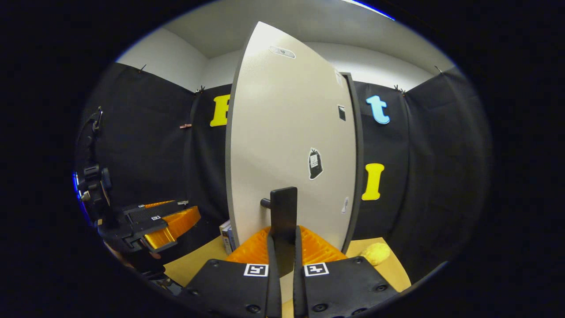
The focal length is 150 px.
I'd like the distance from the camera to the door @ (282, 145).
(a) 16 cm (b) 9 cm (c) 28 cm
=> (a)
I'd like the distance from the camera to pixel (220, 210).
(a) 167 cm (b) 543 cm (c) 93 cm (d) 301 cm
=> (c)
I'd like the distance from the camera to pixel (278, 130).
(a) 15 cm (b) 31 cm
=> (a)
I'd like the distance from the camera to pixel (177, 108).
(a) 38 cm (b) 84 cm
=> (b)
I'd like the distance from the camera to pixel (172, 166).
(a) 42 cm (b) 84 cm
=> (b)
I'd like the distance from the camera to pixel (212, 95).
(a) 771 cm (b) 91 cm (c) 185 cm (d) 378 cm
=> (b)
